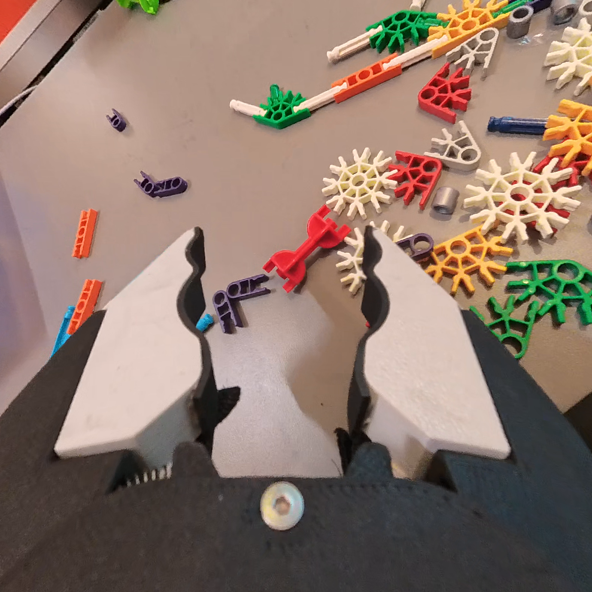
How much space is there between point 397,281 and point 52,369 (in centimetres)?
8.9

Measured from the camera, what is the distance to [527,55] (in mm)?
156

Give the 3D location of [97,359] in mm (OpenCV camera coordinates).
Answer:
(-44, 14, 76)

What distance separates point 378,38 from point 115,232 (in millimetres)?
210

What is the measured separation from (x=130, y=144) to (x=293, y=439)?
246 mm

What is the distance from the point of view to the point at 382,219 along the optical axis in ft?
0.547

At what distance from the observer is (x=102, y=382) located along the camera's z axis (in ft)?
0.236

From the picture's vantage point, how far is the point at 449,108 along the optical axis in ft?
0.541

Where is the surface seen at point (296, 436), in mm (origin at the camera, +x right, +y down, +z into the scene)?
(0, 62, 160)

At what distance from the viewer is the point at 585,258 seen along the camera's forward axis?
132 millimetres

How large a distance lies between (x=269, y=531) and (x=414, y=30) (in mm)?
225

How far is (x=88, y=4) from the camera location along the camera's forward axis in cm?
35.2

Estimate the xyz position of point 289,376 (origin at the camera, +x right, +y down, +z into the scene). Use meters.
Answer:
(-0.004, 0.037, 0.168)

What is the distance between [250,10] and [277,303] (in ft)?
0.754

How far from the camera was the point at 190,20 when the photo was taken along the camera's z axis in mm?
268

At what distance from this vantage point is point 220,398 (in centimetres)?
17.8

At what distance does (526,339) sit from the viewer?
12.9 cm

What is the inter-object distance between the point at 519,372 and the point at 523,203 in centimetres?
8.6
